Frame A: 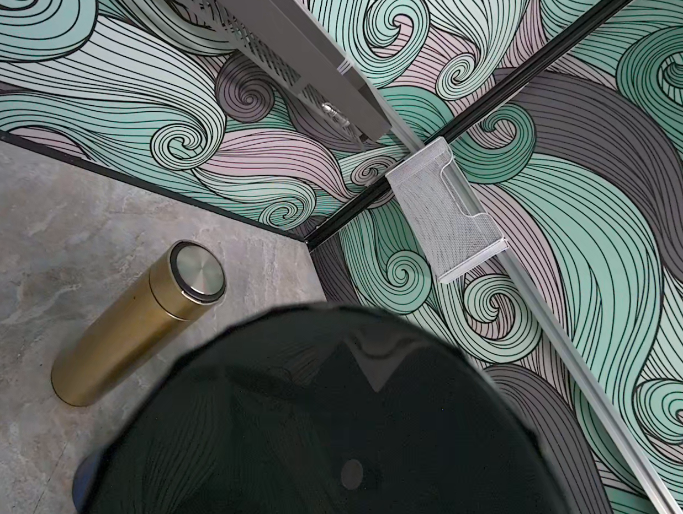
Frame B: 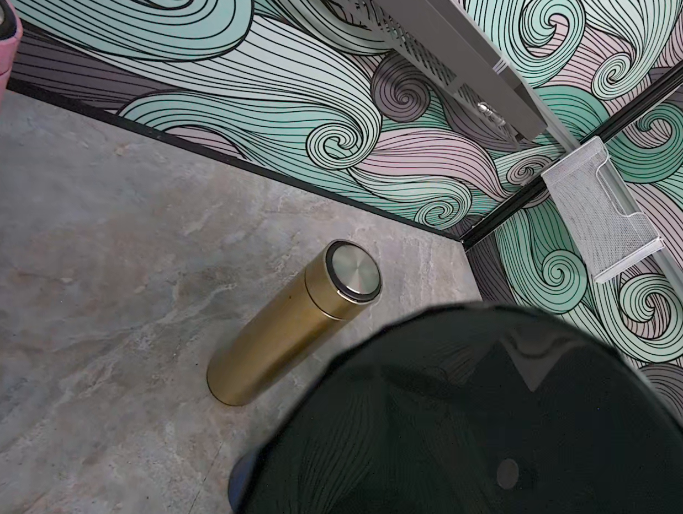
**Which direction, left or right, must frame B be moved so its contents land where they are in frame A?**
left

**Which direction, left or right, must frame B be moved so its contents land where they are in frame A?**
left

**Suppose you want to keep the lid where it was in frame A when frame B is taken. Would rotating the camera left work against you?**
yes

